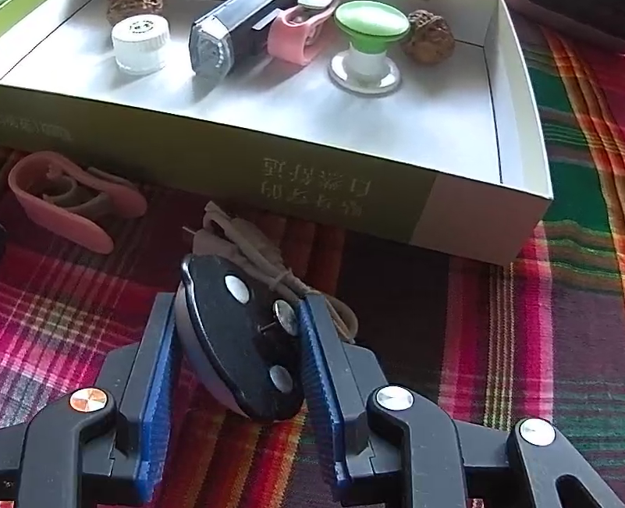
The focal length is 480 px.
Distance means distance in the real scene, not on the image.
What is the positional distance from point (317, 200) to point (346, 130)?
0.172ft

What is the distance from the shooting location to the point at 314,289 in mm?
146

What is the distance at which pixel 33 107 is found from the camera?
143 mm

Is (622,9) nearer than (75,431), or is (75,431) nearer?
(75,431)

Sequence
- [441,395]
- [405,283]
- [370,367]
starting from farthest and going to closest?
[405,283], [441,395], [370,367]

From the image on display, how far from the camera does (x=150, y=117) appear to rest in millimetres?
136

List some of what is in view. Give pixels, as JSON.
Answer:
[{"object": "white cable", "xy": [238, 237]}]

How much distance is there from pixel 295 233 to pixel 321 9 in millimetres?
120

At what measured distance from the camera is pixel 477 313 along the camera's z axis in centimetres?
15.0

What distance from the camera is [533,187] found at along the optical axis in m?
0.143

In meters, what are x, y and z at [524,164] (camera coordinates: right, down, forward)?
(0.075, -0.029, 0.156)

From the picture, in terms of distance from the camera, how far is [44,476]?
5.7cm

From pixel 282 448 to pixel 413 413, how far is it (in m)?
0.053

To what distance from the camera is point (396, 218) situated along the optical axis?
0.149 m

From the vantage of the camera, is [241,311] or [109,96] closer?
[241,311]

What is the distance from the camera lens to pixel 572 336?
0.482ft

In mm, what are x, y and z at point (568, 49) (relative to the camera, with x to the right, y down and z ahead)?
(167, -119, 252)

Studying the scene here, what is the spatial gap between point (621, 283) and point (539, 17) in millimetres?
192
